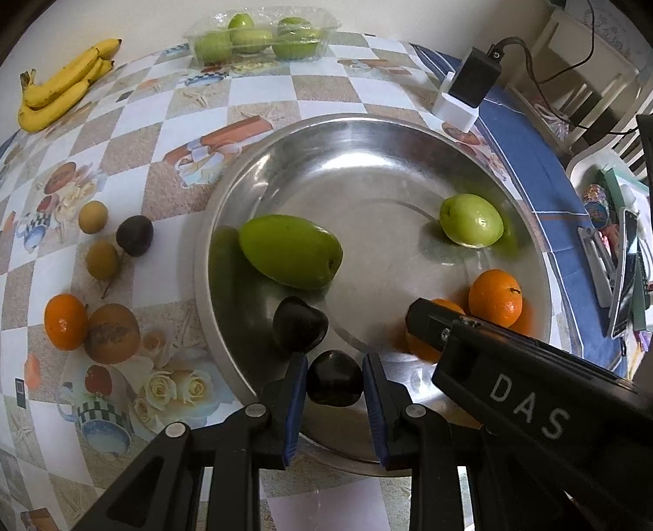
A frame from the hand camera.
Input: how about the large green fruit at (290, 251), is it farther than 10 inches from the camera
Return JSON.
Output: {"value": false}
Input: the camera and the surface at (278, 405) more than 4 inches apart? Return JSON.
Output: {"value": false}
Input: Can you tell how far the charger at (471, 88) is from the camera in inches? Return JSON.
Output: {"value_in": 8.4}
